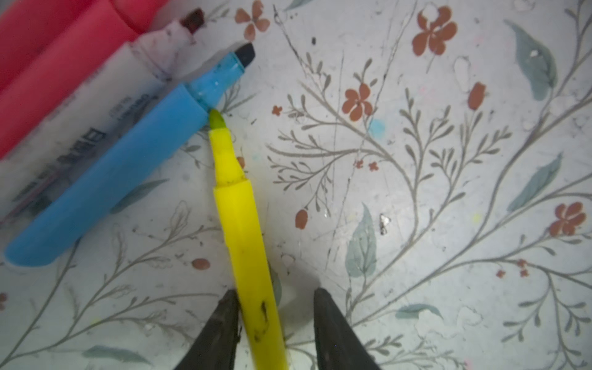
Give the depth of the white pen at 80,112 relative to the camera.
Somewhere near 7.0 cm.

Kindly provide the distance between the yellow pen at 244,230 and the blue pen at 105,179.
Estimated: 5.2 cm.

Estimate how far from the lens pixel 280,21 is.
Pixel 280,21 sits about 7.8 cm away.

